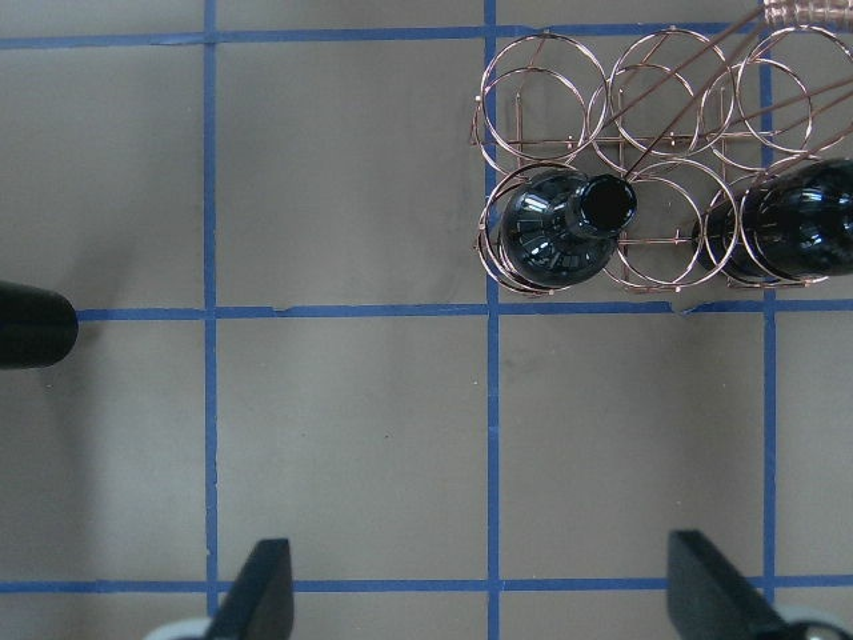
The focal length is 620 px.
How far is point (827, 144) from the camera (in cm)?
52.7
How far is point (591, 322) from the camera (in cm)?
53.1
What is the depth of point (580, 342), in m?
0.531
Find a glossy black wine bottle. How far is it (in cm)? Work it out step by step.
Location: (543, 210)
Opposite edges: (513, 196), (613, 251)
Apparent size = √((613 - 513)² + (251 - 196)²) = 114 px
Physical size ≈ 6.9 cm
Distance = focal length · physical size / apparent size = 620 · 6.9 / 114 = 37.5 cm
